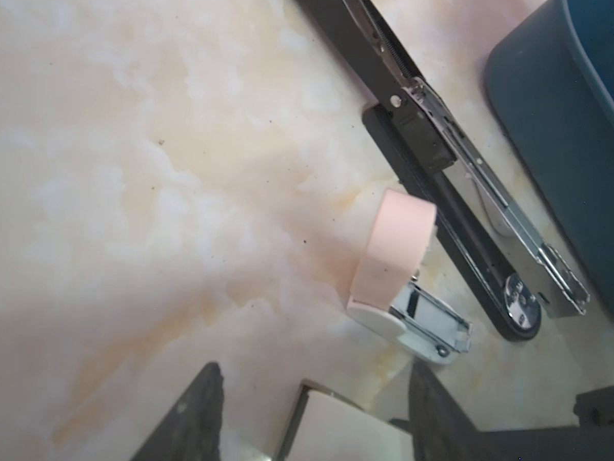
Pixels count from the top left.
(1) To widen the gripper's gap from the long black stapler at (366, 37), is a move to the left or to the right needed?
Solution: Left.
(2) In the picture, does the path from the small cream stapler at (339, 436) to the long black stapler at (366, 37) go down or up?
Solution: Up.
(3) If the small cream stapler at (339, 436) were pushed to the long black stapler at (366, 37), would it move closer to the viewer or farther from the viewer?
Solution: Farther.
